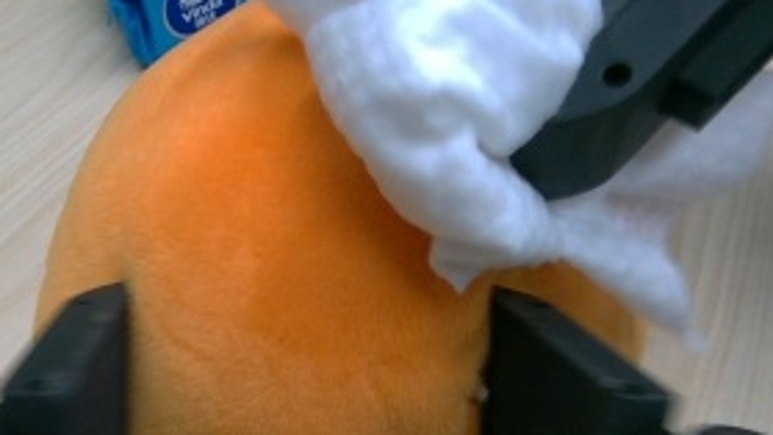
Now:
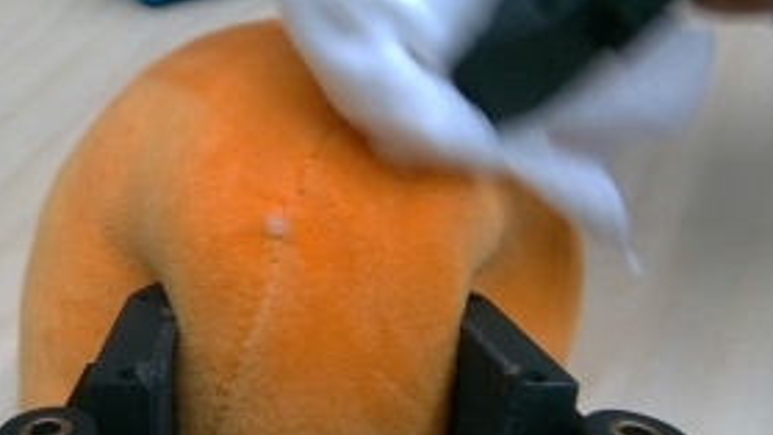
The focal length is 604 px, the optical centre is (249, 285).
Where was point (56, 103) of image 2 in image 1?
[58, 167]
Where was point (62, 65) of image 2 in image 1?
[65, 130]
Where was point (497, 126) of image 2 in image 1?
moved
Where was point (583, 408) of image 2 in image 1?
out of view
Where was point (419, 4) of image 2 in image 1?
moved
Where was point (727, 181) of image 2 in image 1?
[763, 221]
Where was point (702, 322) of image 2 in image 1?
[758, 372]
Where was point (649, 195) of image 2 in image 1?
[680, 238]
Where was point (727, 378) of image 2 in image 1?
out of view
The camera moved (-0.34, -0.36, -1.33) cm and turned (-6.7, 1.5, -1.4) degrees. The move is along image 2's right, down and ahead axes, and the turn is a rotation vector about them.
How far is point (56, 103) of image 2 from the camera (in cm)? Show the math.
In image 1: (58, 167)
Lens distortion: small
With the camera's turn undone = (58, 167) rotated by (6.7, -1.5, 1.4) degrees = (38, 85)
Shift in x = 38 - 56 = -18 px
Pixels from centre = 38 - 249 = -211 px
Depth = (focal length · move right - pixels from centre · move ahead) / shift = (604 · (-0.34) - (-211) · (-1.33)) / (-18) = (-205.36 - 280.63) / (-18) = -485.99 / (-18) = 27.0 cm
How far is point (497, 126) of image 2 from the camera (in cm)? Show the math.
In image 1: it moved, so can't triangulate
Depth by eye ≈ 8.8 cm
